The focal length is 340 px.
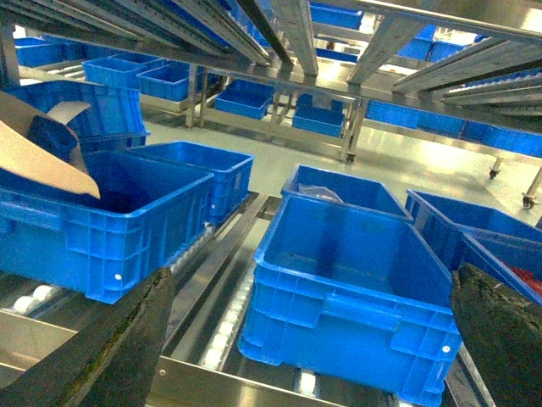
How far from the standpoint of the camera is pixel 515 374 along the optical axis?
7.8 cm

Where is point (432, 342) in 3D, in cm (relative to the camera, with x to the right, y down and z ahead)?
(21.7, 18.6, 47.3)

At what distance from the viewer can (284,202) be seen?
2.752 feet

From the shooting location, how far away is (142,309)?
0.081 m

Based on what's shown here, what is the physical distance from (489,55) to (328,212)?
1.675 ft

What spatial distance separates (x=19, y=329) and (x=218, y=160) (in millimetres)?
913

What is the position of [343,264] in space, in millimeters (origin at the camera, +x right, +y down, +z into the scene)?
(179, 146, 920)

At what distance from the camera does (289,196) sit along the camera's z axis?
2.912ft

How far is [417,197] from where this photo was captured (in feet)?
3.823

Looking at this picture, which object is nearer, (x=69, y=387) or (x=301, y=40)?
(x=69, y=387)

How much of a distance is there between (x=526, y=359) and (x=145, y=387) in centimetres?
9.1

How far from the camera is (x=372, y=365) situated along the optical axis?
499 mm

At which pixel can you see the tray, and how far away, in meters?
[93, 242], 0.542 meters

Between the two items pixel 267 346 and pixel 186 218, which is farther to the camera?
pixel 186 218

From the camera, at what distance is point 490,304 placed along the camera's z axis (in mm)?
84

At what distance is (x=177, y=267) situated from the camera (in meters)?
0.749

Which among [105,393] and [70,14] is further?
[70,14]

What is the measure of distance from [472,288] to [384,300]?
38.9cm
